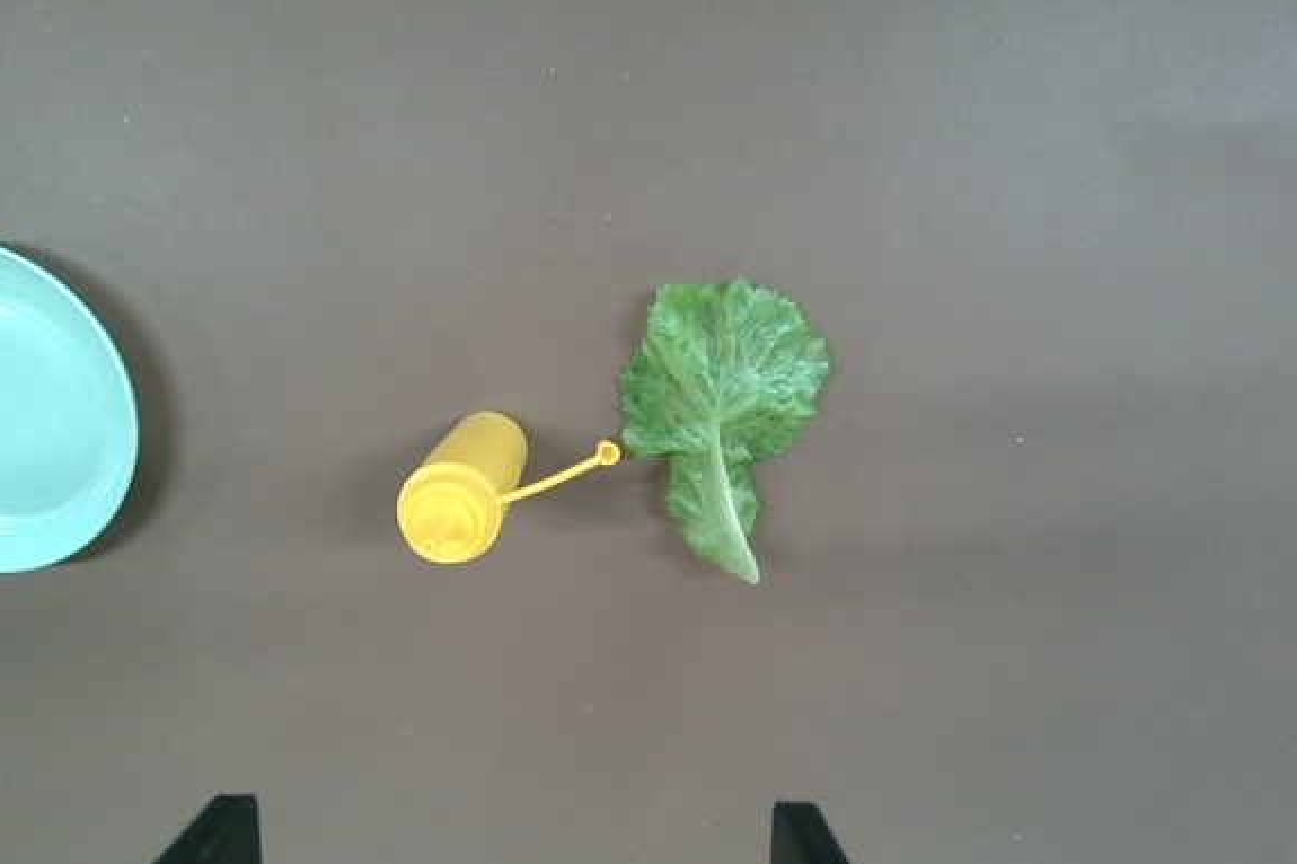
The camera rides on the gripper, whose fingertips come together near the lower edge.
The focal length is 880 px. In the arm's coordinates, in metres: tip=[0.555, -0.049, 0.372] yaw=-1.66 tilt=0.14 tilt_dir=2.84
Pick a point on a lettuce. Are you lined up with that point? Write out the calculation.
Lettuce: pixel (727, 371)
Where the gripper would land: (574, 447)
Offset right in the picture ~ 0.087 m
Offset up in the picture ~ 0.048 m
Picture right, in the arm's axes = (cos(yaw), sin(yaw)) = (cos(-1.66), sin(-1.66)) = (-0.089, -0.996)
Picture up, in the arm's axes = (-sin(yaw), cos(yaw)) = (0.996, -0.089)
Move = offset right * picture right + offset up * picture up = 0.087 * (-0.089, -0.996) + 0.048 * (0.996, -0.089) = (0.040, -0.091) m
Goal = tip + move = (0.555, -0.049) + (0.040, -0.091) = (0.595, -0.140) m
Distance to move = sqrt(0.040**2 + (-0.091)**2) = 0.099 m
Lined up (within 0.02 m)? 0.099 >= 0.02, so no
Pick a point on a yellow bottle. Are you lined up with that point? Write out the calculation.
Yellow bottle: pixel (452, 501)
Where the gripper would land: (574, 447)
Offset right in the picture ~ -0.049 m
Offset up in the picture ~ 0.006 m (measured in the arm's xy plane; from this camera angle, the point appears below the landing spot)
Picture right, in the arm's axes = (cos(yaw), sin(yaw)) = (cos(-1.66), sin(-1.66)) = (-0.089, -0.996)
Picture up, in the arm's axes = (-sin(yaw), cos(yaw)) = (0.996, -0.089)
Move = offset right * picture right + offset up * picture up = -0.049 * (-0.089, -0.996) + 0.006 * (0.996, -0.089) = (0.010, 0.048) m
Goal = tip + move = (0.555, -0.049) + (0.010, 0.048) = (0.565, -0.001) m
Distance to move = sqrt(0.010**2 + 0.048**2) = 0.049 m
Lined up (within 0.02 m)? 0.049 >= 0.02, so no
